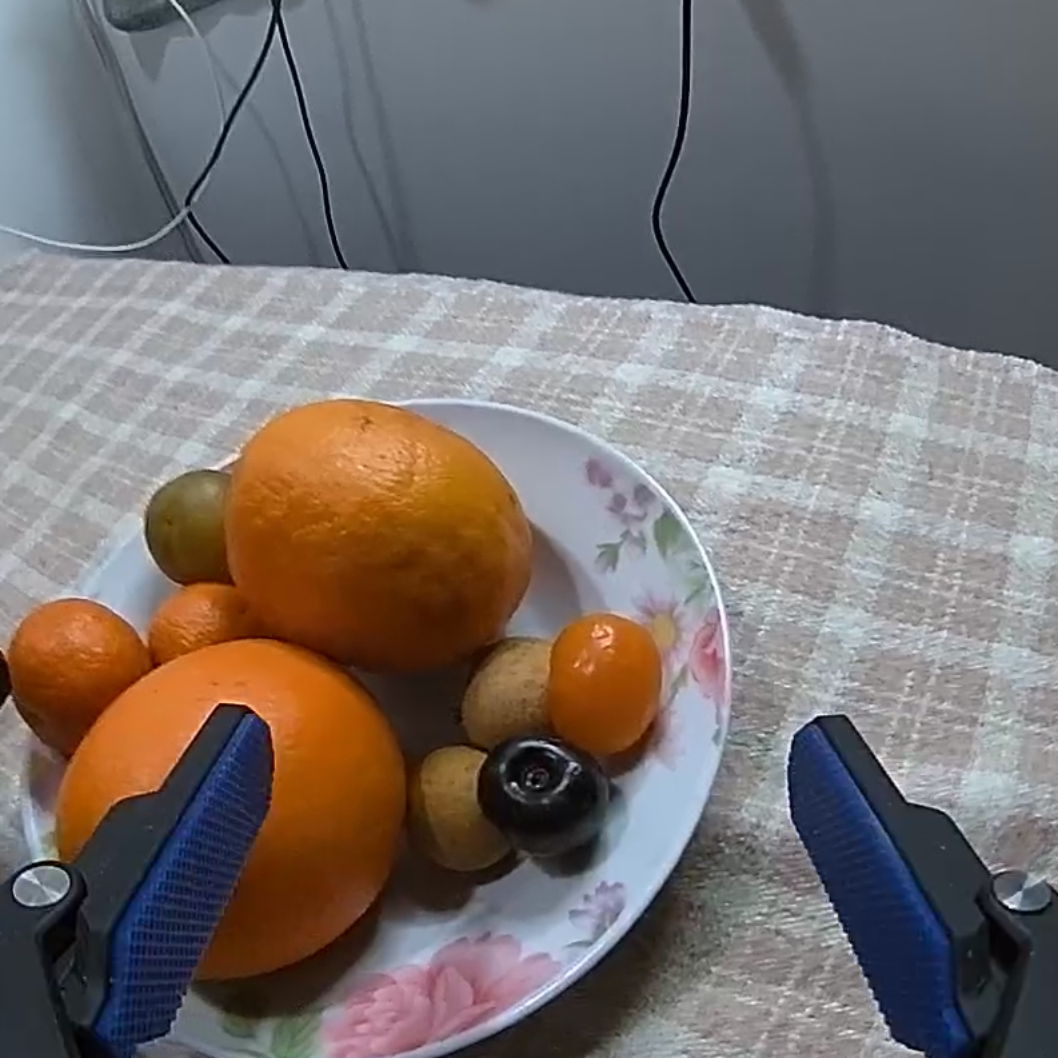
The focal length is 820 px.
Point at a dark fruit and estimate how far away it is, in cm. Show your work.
Position in the image: (543, 793)
Edge pixels: (479, 796), (610, 796)
Apparent size = 610 - 479 = 131 px
Physical size ≈ 2.4 cm
Distance = focal length · physical size / apparent size = 820 · 2.4 / 131 = 15.0 cm
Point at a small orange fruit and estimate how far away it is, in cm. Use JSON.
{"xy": [76, 654], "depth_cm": 16.9}
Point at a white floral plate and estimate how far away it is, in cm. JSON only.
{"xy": [447, 961], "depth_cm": 14.1}
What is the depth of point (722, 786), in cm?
17.5
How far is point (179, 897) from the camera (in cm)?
7.9
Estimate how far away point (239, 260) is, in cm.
66.2
